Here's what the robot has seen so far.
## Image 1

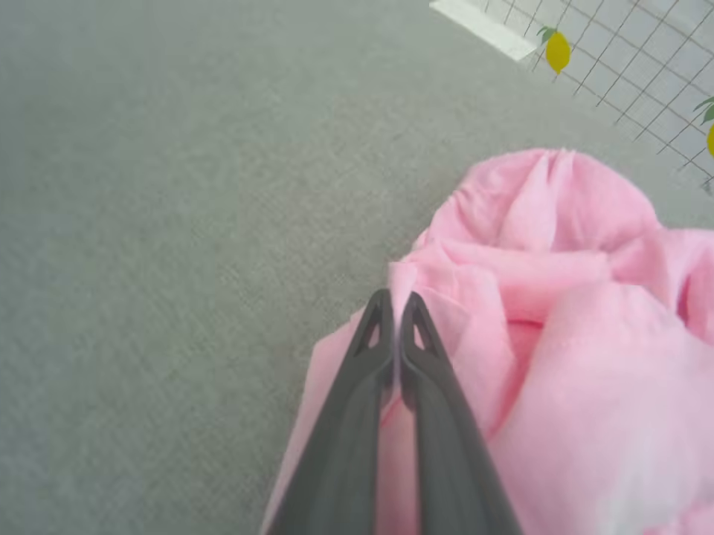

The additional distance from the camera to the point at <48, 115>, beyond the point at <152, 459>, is 62 millimeters.
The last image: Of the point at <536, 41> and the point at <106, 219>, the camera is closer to the point at <106, 219>.
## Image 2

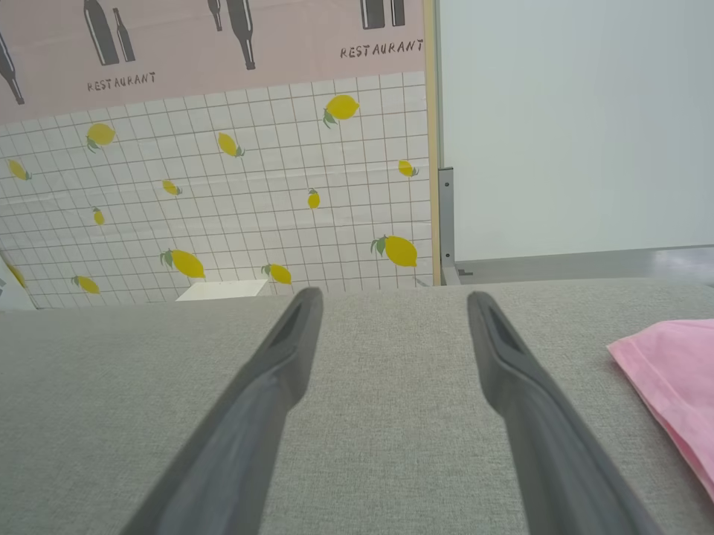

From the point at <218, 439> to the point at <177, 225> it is 1019 millimeters.
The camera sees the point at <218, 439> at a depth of 64 millimeters.
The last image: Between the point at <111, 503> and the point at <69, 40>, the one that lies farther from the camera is the point at <69, 40>.
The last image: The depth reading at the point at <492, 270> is 1094 millimeters.
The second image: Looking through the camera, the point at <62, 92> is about 855 millimeters away.
